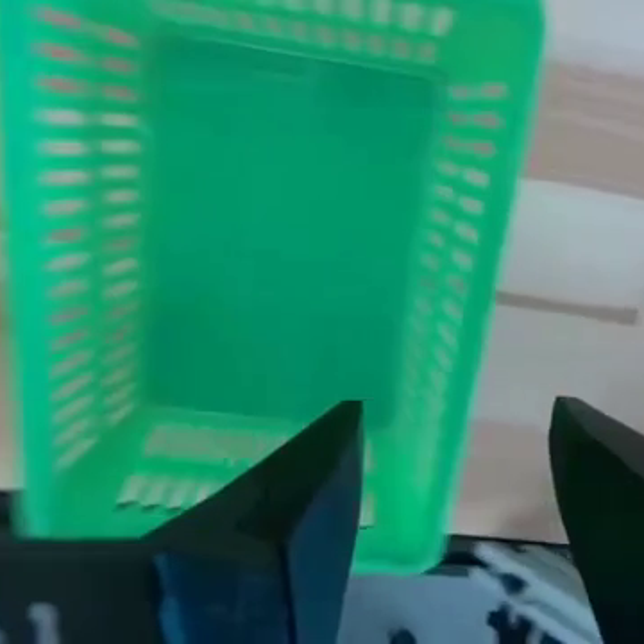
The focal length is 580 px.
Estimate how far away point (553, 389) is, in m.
0.23
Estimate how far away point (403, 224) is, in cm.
19.3
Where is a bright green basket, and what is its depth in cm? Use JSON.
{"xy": [262, 145], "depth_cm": 18.0}
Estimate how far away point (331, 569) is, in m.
0.08
